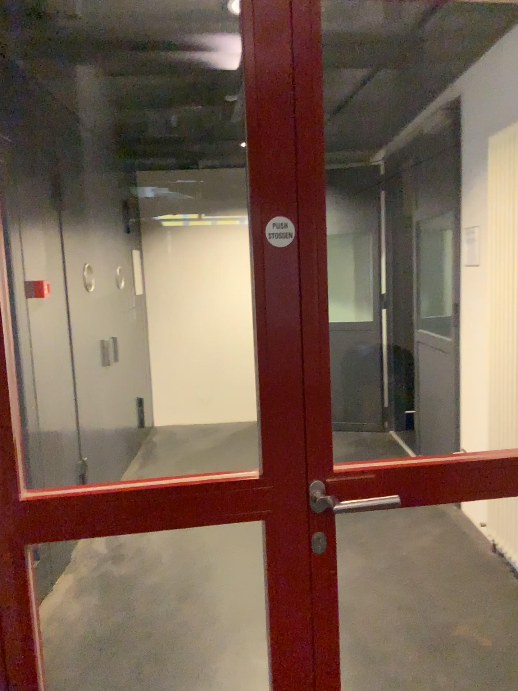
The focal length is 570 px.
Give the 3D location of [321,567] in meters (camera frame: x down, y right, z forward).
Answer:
(0.49, 0.13, 1.22)

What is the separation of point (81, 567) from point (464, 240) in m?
2.72

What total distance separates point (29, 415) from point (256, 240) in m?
2.18

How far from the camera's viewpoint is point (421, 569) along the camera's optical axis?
2.87 meters

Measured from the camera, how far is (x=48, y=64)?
108 inches

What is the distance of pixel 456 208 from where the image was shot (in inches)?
129

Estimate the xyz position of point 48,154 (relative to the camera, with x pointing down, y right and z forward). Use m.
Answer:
(-1.02, -1.16, 3.19)

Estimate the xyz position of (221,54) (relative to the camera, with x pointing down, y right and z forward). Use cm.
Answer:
(-131, -17, 265)

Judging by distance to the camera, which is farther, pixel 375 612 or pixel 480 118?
pixel 480 118

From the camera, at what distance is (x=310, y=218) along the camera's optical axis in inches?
44.4

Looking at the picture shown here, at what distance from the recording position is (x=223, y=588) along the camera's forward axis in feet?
9.21

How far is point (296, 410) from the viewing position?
116cm

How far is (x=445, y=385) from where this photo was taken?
375cm

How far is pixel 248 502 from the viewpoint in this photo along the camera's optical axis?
3.88 feet

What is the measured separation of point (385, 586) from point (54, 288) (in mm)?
2288

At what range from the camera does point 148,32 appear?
95.9 inches

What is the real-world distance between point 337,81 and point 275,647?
2901 millimetres

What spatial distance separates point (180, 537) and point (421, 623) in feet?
4.97

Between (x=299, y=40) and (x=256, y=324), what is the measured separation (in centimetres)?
55

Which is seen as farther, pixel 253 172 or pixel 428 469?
pixel 428 469

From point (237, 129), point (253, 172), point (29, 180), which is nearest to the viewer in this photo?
point (253, 172)

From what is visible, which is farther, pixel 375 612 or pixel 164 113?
pixel 164 113

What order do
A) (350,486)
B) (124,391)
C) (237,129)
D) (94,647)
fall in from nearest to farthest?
(350,486) < (94,647) < (237,129) < (124,391)
